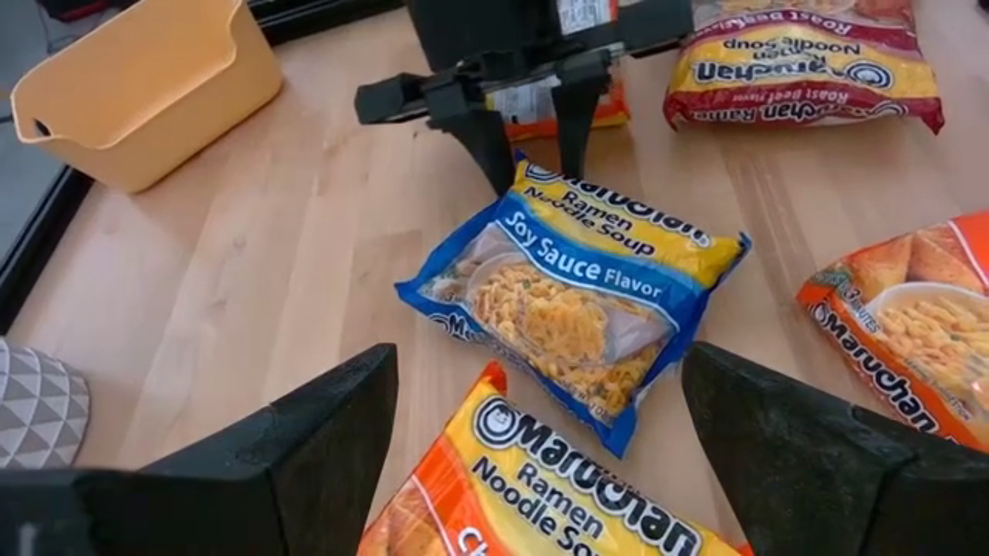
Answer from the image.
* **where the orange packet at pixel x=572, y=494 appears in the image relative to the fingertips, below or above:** below
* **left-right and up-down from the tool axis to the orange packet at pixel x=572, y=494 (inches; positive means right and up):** (0.7, -3.3)
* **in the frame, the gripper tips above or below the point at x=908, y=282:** below
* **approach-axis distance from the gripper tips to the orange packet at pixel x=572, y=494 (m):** 0.054
